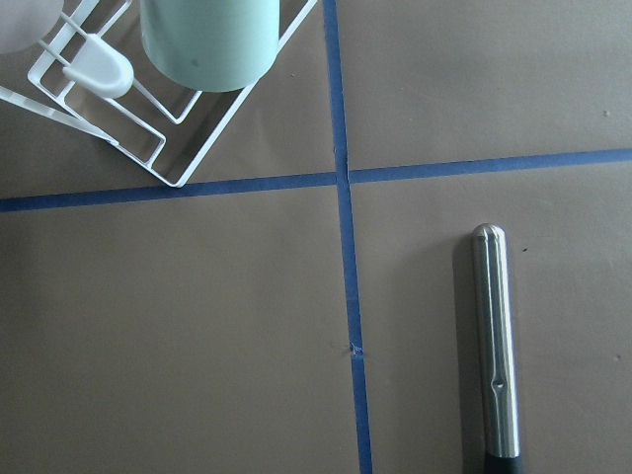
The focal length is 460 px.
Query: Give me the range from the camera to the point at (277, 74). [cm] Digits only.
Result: 34.5
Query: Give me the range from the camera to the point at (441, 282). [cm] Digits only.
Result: 35.6
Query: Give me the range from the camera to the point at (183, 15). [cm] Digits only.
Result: 21.3
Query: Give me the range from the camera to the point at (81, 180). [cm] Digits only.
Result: 34.4
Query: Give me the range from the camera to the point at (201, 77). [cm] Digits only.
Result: 23.9
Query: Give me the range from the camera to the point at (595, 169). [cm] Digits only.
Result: 35.6
